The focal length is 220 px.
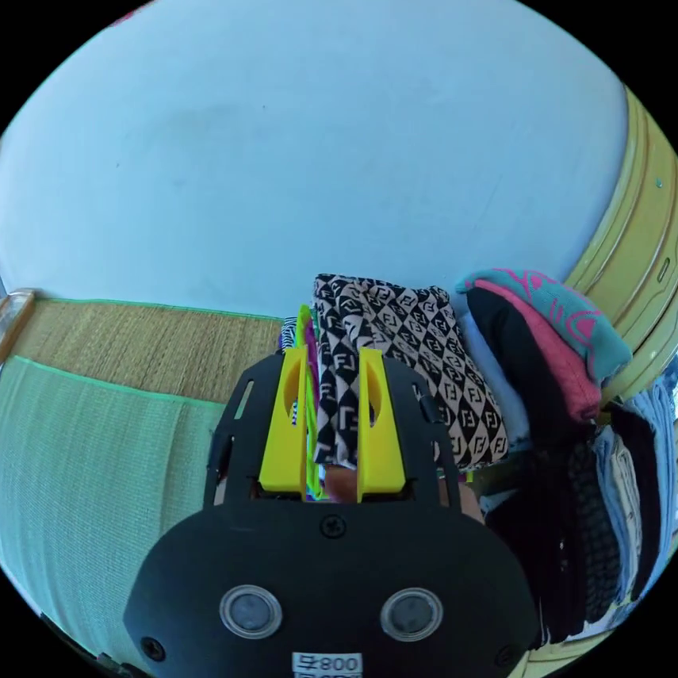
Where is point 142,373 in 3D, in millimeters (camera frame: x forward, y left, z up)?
(537, 625, -98)

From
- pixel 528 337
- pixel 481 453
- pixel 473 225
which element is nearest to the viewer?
pixel 481 453

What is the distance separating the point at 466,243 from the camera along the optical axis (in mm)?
660

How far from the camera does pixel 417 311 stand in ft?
1.686

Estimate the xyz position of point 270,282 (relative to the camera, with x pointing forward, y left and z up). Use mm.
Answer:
(744, 239, 198)

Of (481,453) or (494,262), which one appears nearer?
(481,453)

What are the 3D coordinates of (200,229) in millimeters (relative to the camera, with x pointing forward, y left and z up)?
(580, 432, 352)

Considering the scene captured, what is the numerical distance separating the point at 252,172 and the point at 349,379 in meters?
0.599

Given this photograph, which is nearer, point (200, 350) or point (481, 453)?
point (481, 453)

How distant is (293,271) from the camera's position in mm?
723

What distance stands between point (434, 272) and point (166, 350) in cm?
97.2

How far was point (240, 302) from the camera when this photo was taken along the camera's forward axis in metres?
0.792

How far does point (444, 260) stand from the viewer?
71.1 centimetres

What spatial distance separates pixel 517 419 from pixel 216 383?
0.896m

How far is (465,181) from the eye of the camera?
0.517 metres

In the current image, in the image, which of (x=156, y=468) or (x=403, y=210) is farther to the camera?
(x=403, y=210)

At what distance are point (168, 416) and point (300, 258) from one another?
620 millimetres

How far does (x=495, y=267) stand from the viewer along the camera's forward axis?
71.5cm

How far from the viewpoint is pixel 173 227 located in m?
0.555

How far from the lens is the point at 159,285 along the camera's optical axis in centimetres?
68.5

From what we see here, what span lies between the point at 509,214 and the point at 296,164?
0.699 metres

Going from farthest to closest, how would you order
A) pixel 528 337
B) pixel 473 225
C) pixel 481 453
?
pixel 473 225
pixel 528 337
pixel 481 453

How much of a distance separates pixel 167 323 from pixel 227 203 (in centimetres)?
48.3
